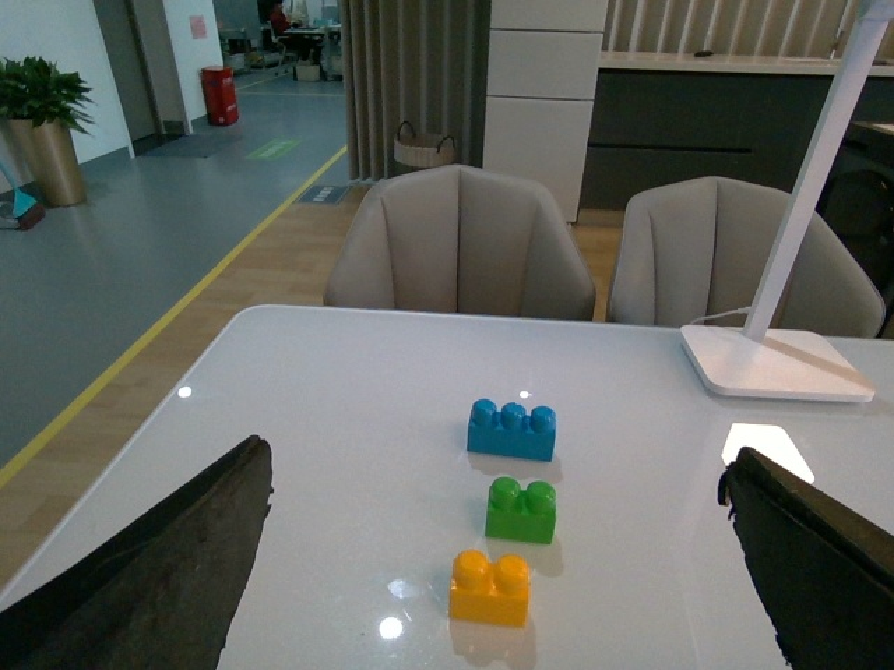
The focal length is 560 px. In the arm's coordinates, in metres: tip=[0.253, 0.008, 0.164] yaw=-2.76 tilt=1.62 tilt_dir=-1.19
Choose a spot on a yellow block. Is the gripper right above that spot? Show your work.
Yellow block: pixel (489, 588)
Where the gripper would land: below the image
Error right in the image ≈ 0.035 m
Error up in the image ≈ 0.216 m
Image right, in the arm's axes = (cos(yaw), sin(yaw)) = (cos(-2.76), sin(-2.76)) = (-0.928, -0.372)
Image up, in the arm's axes = (-sin(yaw), cos(yaw)) = (0.372, -0.928)
Move = error right · image right + error up · image up = 0.035 · (-0.928, -0.372) + 0.216 · (0.372, -0.928) = (0.048, -0.213) m
Target = tip + move = (0.253, 0.008) + (0.048, -0.213) = (0.301, -0.205) m
Distance to move = √(0.048² + (-0.213)²) = 0.218 m
Lined up (within 0.02 m)? 0.218 ≥ 0.02, so no
